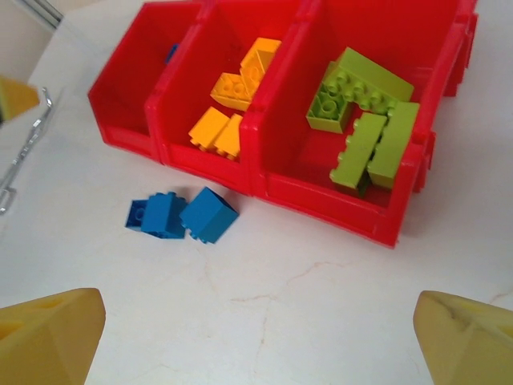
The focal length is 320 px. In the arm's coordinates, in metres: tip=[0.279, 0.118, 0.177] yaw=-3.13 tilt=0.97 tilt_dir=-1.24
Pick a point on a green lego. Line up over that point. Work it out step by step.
Green lego: at (383, 166)
Going straight down, the gripper lands at: (351, 324)
Error right in the image ≈ 0.040 m
Error up in the image ≈ 0.105 m
Image right, in the arm's axes = (cos(yaw), sin(yaw)) = (cos(-3.13), sin(-3.13)) = (-1.000, -0.012)
Image up, in the arm's axes = (-sin(yaw), cos(yaw)) = (0.012, -1.000)
Move = error right × image right + error up × image up = 0.040 × (-1.000, -0.012) + 0.105 × (0.012, -1.000) = (-0.039, -0.105) m
New position = tip + move = (0.279, 0.118) + (-0.039, -0.105) = (0.240, 0.013) m
Length of the move = √((-0.039)² + (-0.105)²) = 0.112 m
Lined up before moving (within 0.02 m)? 0.112 ≥ 0.02, so no
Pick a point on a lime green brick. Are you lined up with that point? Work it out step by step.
Lime green brick: at (349, 174)
Going straight down, the gripper lands at: (351, 324)
Error right in the image ≈ 0.016 m
Error up in the image ≈ 0.104 m
Image right, in the arm's axes = (cos(yaw), sin(yaw)) = (cos(-3.13), sin(-3.13)) = (-1.000, -0.012)
Image up, in the arm's axes = (-sin(yaw), cos(yaw)) = (0.012, -1.000)
Move = error right × image right + error up × image up = 0.016 × (-1.000, -0.012) + 0.104 × (0.012, -1.000) = (-0.015, -0.104) m
New position = tip + move = (0.279, 0.118) + (-0.015, -0.104) = (0.264, 0.014) m
Length of the move = √((-0.015)² + (-0.104)²) = 0.105 m
Lined up (within 0.02 m)? 0.105 ≥ 0.02, so no
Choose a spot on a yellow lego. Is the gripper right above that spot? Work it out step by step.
Yellow lego: at (203, 134)
Going straight down, the gripper lands at: (351, 324)
Error right in the image ≈ -0.120 m
Error up in the image ≈ 0.177 m
Image right, in the arm's axes = (cos(yaw), sin(yaw)) = (cos(-3.13), sin(-3.13)) = (-1.000, -0.012)
Image up, in the arm's axes = (-sin(yaw), cos(yaw)) = (0.012, -1.000)
Move = error right × image right + error up × image up = -0.120 × (-1.000, -0.012) + 0.177 × (0.012, -1.000) = (0.122, -0.176) m
New position = tip + move = (0.279, 0.118) + (0.122, -0.176) = (0.401, -0.058) m
Length of the move = √(0.122² + (-0.176)²) = 0.214 m
Lined up (within 0.02 m)? 0.214 ≥ 0.02, so no
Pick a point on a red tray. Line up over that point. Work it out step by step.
Red tray: at (419, 39)
Going straight down, the gripper lands at: (351, 324)
Error right in the image ≈ 0.083 m
Error up in the image ≈ 0.204 m
Image right, in the arm's axes = (cos(yaw), sin(yaw)) = (cos(-3.13), sin(-3.13)) = (-1.000, -0.012)
Image up, in the arm's axes = (-sin(yaw), cos(yaw)) = (0.012, -1.000)
Move = error right × image right + error up × image up = 0.083 × (-1.000, -0.012) + 0.204 × (0.012, -1.000) = (-0.081, -0.205) m
New position = tip + move = (0.279, 0.118) + (-0.081, -0.205) = (0.198, -0.087) m
Length of the move = √((-0.081)² + (-0.205)²) = 0.220 m
Lined up before moving (within 0.02 m)? 0.220 ≥ 0.02, so no
